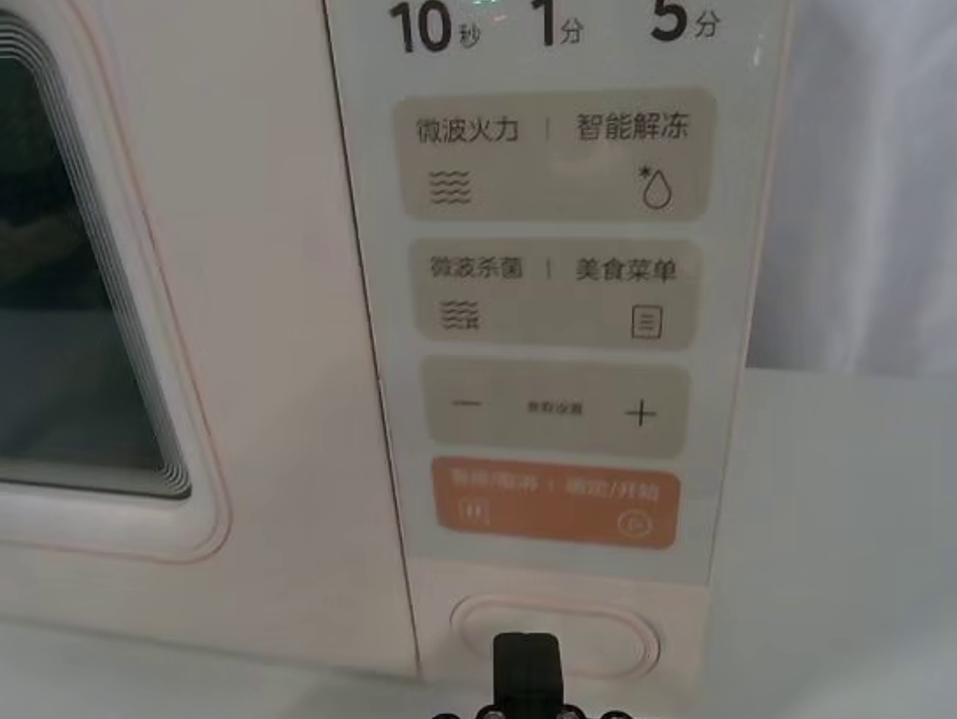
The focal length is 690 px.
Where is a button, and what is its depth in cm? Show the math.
Location: (610, 644)
Edge pixels: (451, 622), (658, 650)
Apparent size = sqrt((658 - 451)**2 + (650 - 622)**2) = 209 px
Actual size ~ 5.7 cm
Depth = focal length * actual size / apparent size = 690 * 5.7 / 209 = 18.8 cm
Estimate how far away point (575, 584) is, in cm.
17.8
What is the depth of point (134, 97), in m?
0.139
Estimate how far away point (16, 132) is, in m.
0.152
